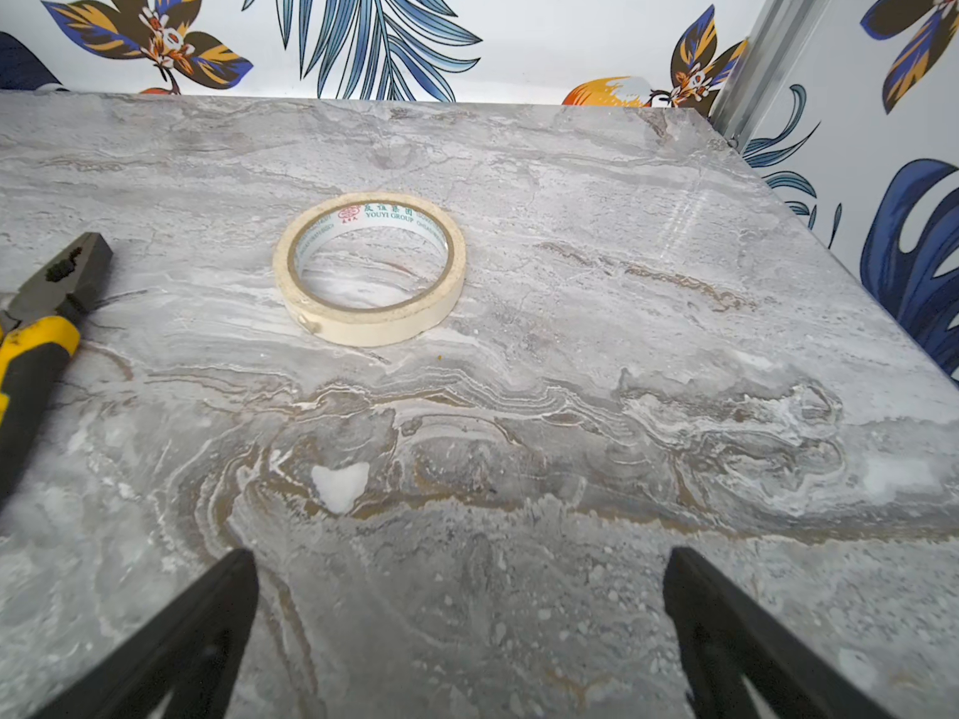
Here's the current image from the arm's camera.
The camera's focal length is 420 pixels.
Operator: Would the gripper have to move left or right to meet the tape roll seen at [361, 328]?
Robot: left
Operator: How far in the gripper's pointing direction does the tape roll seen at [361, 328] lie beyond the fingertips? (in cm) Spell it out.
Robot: eleven centimetres
